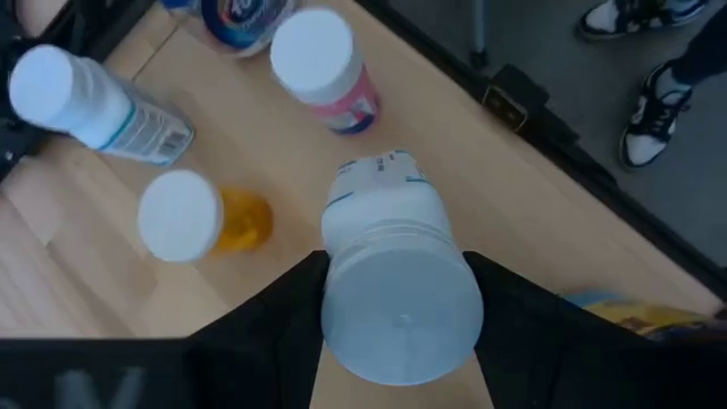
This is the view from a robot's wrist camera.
When you look at this picture and think about how far things are from the camera, which would you say is nearer, point (366,195) or point (224,227)?
Point (366,195) sits closer.
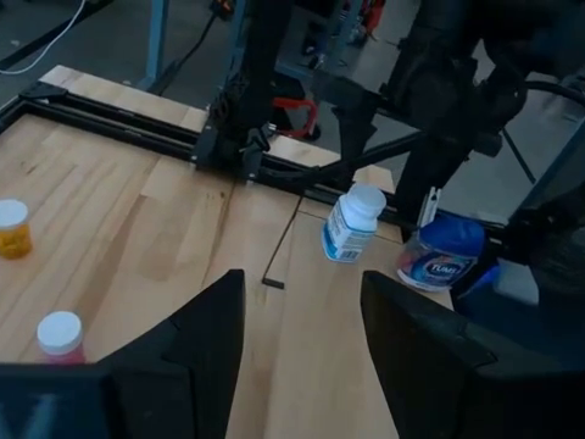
When you look at this picture and think about how far things are from the camera, which would you say is nearer, point (488,216) or point (432,260)?
Point (432,260) sits closer.
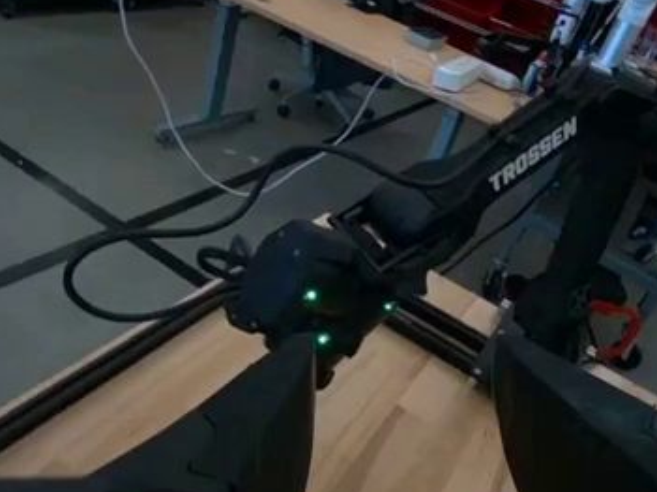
When you look at this picture and think about how far things are from the camera, which would you say is nearer, point (360,315) or point (113,270)?
Point (360,315) sits closer.
